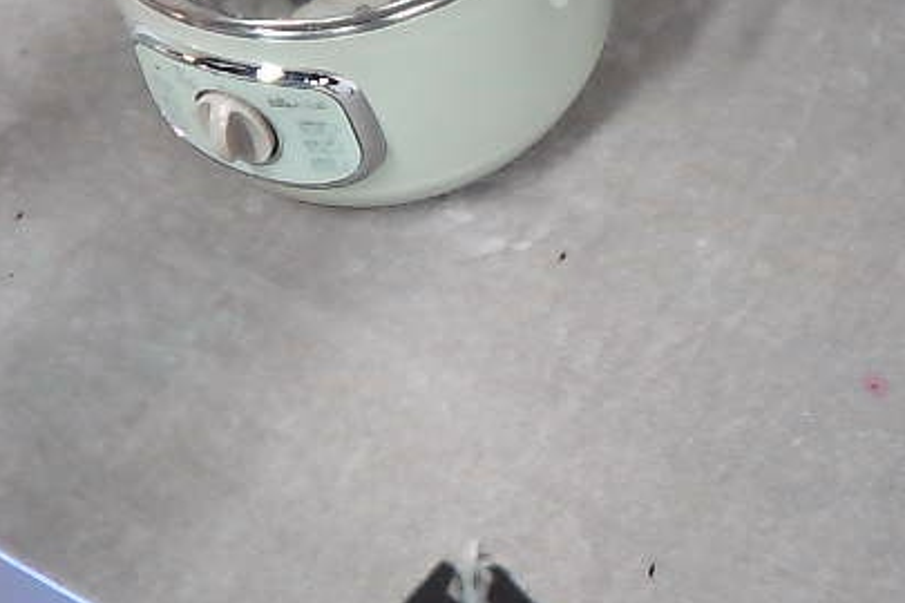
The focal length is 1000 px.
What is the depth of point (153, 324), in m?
0.512
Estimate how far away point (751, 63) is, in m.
0.533
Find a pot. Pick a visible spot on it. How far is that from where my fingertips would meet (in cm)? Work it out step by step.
Where the fingertips would meet: pixel (477, 584), depth ≈ 13.4 cm
Pot: pixel (363, 30), depth ≈ 40.3 cm
Ahead = object depth - fingertip depth = 40.3 - 13.4 = 26.9 cm
Right of the fingertips ≈ -4.6 cm
Down from the fingertips ≈ -17.0 cm
Distance = sqrt(ahead^2 + right^2 + down^2) = sqrt(26.9^2 + (-4.6)^2 + (-17.0)^2) = 32.2 cm
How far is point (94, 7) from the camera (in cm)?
61.2
